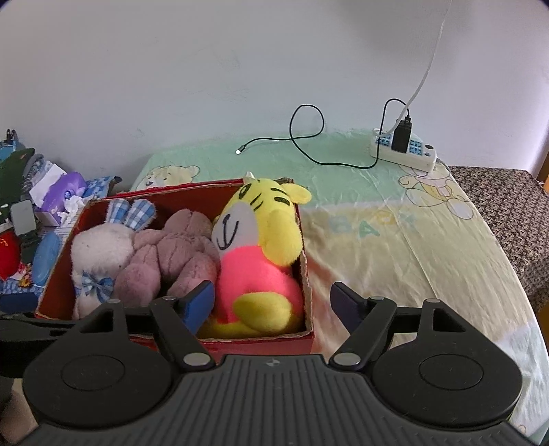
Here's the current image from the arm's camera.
Is the spot at (273, 235) more than 50 cm from where the picture was taken? Yes or no?
no
How far is the spot at (243, 135) from the spot at (100, 121)? Round it.
42 cm
Work out which of the spot at (243, 135) and the spot at (441, 373) is closer to the camera.
the spot at (441, 373)
Is it the spot at (100, 121) or the spot at (329, 324) that's closer to the camera?
the spot at (329, 324)
Guess how far the spot at (225, 230) is from the lens. Round it.
24 cm
Check whether the distance from the camera to the spot at (174, 151) exceeds 40 cm. Yes or no?
yes
